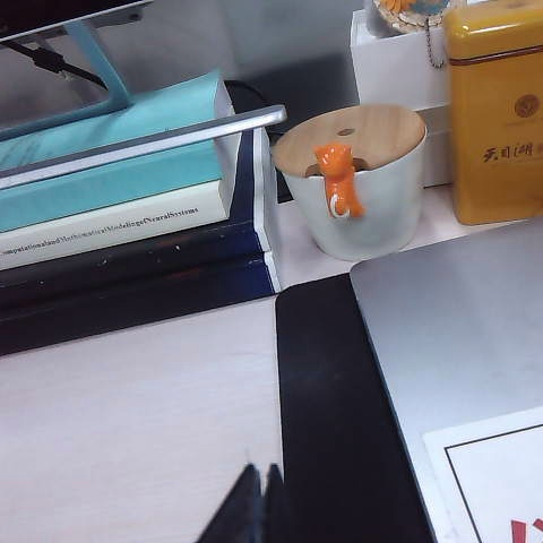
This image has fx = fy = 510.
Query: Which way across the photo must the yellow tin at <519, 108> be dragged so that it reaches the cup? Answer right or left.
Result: Left
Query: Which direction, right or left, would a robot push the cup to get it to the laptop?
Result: Right
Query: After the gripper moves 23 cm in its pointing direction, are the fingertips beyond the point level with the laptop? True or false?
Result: True
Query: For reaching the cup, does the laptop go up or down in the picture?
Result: Up
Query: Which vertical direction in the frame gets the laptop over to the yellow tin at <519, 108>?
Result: Up
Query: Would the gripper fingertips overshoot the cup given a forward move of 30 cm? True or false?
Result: True
